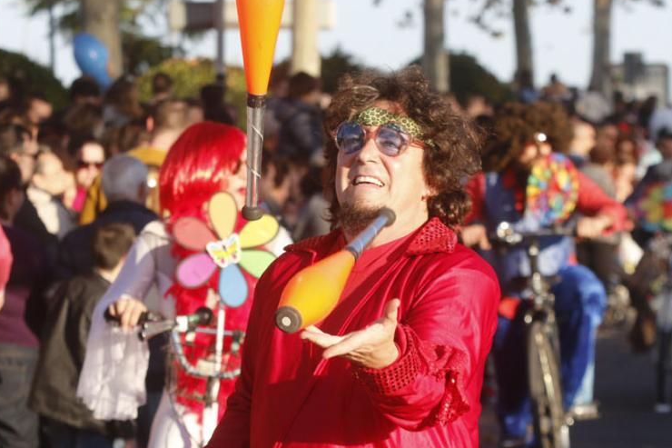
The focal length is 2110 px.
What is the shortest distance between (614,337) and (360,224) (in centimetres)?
1479

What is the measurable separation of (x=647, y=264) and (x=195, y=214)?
7.49 meters

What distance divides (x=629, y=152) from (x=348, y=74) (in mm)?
13115

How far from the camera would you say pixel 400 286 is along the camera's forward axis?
4.45m

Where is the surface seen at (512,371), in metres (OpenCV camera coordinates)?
(0.88, 0.73, 10.50)

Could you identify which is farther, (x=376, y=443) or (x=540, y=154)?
(x=540, y=154)

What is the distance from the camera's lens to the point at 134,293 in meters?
6.92

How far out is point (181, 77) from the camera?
21399 millimetres

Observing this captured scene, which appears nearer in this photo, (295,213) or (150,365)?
(150,365)

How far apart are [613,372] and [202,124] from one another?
9611 mm

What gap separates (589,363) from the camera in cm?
1067

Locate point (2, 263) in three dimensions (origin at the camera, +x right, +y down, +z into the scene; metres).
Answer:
(-1.34, 0.16, 8.47)

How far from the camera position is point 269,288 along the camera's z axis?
4.70 metres

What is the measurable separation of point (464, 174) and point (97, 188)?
587cm

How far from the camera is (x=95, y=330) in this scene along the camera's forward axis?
23.6 ft

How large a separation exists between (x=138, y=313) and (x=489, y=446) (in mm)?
6198

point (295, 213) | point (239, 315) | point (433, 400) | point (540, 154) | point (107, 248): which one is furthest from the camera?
point (295, 213)

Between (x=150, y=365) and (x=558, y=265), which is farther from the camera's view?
(x=558, y=265)

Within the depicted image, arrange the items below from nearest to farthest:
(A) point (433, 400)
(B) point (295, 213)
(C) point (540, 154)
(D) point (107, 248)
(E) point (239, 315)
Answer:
(A) point (433, 400), (E) point (239, 315), (D) point (107, 248), (C) point (540, 154), (B) point (295, 213)

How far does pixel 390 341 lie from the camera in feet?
12.8

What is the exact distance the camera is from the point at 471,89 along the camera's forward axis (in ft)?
105

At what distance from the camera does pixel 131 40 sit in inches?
1591

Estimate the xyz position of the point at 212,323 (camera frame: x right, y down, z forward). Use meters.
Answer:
(-0.40, 0.32, 6.77)
